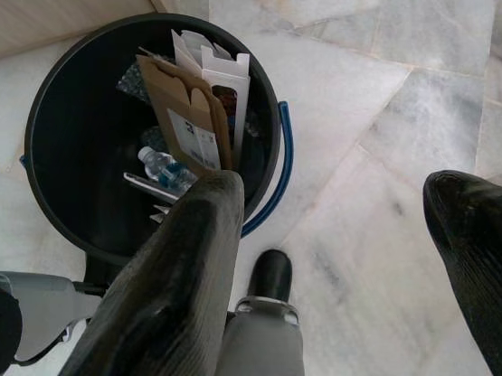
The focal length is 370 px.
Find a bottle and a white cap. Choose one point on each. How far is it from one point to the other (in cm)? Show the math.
Bottle: pixel (174, 176), depth ≈ 59.3 cm
White cap: pixel (146, 150), depth ≈ 61.6 cm
Gap in the image plane ≈ 6.9 cm
Depth gap = 61.6 − 59.3 = 2.3 cm
Straight-line distance = √(gap in the image plane² + depth gap²) = √(6.9² + 2.3²) = 7.3 cm
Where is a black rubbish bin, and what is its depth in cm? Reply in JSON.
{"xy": [69, 127], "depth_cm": 45.8}
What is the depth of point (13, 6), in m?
0.541
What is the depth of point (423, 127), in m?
0.681
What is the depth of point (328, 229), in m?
0.649
